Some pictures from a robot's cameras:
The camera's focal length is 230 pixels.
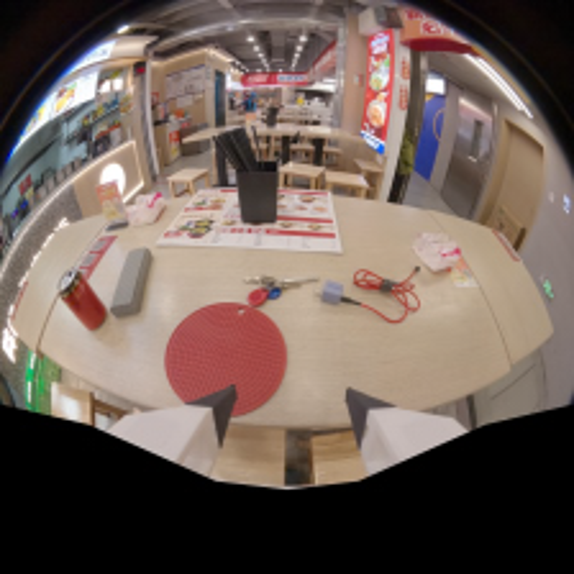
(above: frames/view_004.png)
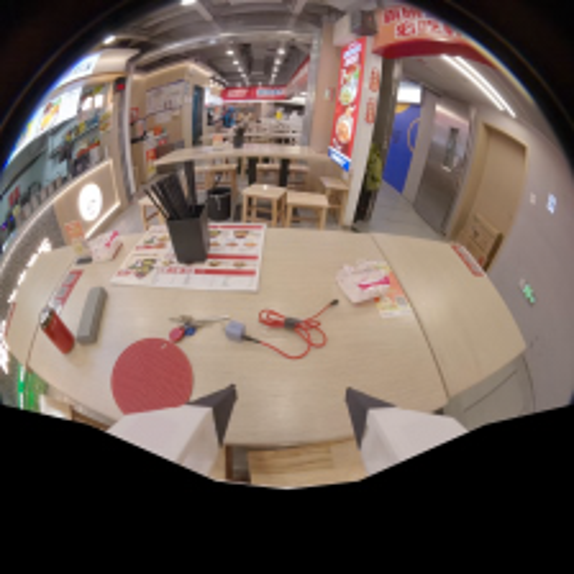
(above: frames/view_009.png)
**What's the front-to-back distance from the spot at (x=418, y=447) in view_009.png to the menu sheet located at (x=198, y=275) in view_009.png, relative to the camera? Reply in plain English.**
Just about 0.45 meters.

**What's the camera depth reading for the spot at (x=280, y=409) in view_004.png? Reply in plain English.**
It's roughly 0.24 meters from the lens.

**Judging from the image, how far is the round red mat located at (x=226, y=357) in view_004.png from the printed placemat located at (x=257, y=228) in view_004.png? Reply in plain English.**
Looks like 0.30 meters.

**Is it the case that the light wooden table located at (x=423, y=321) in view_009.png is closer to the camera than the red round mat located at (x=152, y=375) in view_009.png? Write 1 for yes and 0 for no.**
0

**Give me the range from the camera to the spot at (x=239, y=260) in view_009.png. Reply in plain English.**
I'd estimate 0.55 meters.

